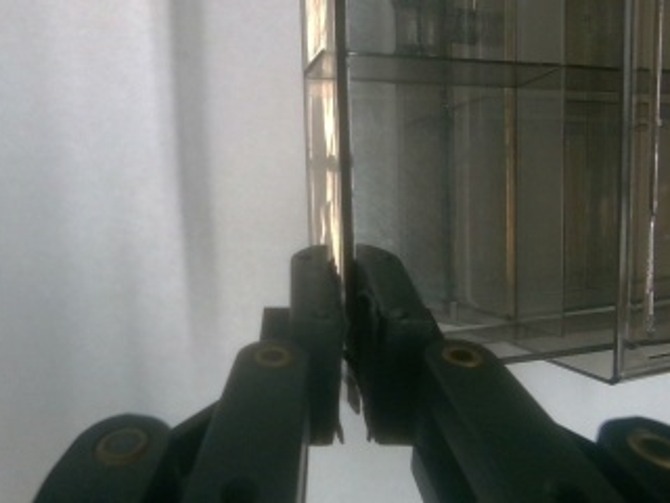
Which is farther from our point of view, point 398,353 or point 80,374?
point 80,374

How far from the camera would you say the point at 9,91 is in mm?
152

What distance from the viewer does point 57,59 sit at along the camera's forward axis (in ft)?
0.513

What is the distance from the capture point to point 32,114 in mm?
155

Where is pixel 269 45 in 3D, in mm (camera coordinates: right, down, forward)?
(-27, -84, 184)

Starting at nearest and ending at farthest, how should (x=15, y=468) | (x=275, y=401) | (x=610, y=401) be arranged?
(x=275, y=401) < (x=15, y=468) < (x=610, y=401)

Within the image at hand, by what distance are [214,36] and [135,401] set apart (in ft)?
0.486

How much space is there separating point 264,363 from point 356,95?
0.489 feet

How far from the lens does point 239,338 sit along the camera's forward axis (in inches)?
7.44

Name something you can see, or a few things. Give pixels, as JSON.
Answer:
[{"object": "clear drawer wall", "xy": [331, 126]}]

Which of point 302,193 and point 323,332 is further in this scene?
point 302,193

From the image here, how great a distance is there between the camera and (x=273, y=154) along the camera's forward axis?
0.188 metres

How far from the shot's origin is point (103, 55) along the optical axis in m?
0.162

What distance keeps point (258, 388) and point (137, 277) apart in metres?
0.127

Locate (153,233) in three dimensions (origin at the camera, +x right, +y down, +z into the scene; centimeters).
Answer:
(-7.1, -0.7, 17.3)

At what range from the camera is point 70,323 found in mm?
164

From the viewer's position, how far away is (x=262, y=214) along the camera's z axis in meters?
0.189

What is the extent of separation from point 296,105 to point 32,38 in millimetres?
100
